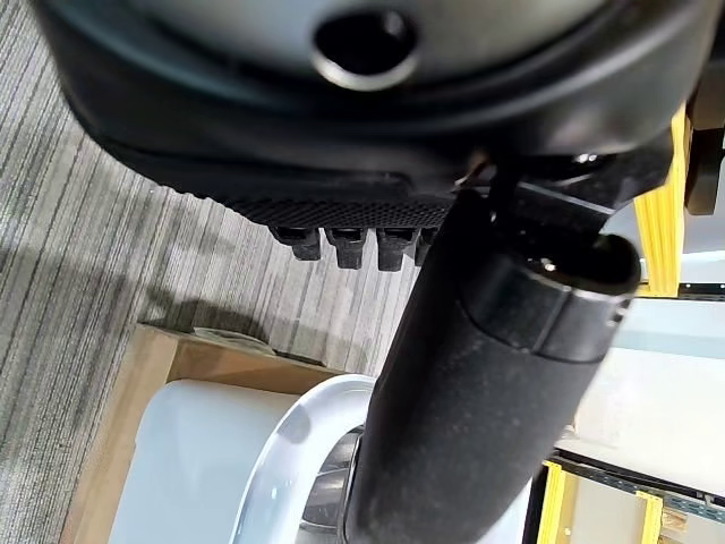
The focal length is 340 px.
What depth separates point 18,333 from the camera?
40.8cm

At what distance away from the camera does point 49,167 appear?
416 millimetres

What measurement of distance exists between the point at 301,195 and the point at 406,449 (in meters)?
0.061

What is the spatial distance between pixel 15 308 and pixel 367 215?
0.535m

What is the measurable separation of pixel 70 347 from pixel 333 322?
0.443m

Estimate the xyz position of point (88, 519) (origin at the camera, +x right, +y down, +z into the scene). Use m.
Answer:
(-0.380, 0.304, 0.441)

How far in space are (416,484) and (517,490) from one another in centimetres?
2.3

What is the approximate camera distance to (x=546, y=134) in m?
0.053

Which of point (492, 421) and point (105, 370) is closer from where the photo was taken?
point (492, 421)

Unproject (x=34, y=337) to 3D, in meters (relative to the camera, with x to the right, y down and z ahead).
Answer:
(-0.425, 0.062, 0.418)

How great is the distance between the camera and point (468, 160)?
2.32 inches

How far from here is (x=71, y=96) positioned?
2.01 inches

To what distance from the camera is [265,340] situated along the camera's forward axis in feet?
2.114

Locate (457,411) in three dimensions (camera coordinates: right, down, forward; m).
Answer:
(0.016, 0.026, 0.072)

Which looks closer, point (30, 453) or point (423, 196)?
point (423, 196)

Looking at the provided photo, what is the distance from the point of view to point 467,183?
0.216 ft

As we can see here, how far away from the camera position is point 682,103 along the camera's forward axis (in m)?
0.053

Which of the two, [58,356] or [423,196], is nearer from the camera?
[423,196]

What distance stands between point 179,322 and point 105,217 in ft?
0.575

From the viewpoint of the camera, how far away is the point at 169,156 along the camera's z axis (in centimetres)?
5.6

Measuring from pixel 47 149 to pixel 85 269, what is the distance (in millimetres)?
151

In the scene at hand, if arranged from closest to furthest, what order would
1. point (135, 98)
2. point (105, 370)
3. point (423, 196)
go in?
point (135, 98), point (423, 196), point (105, 370)

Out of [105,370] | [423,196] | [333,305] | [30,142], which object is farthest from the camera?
[333,305]
